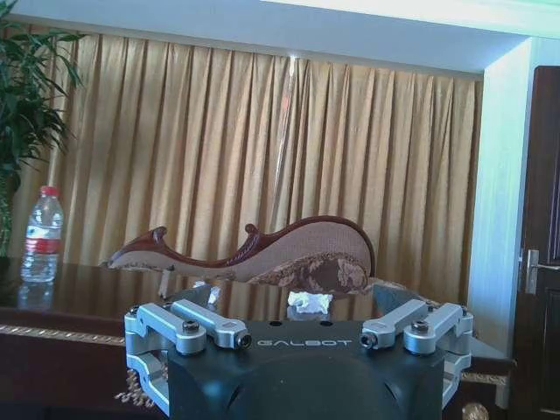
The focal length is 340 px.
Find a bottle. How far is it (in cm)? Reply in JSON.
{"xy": [45, 219], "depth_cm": 72.5}
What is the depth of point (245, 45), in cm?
265.4
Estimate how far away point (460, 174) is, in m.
2.79
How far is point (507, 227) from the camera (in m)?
2.01
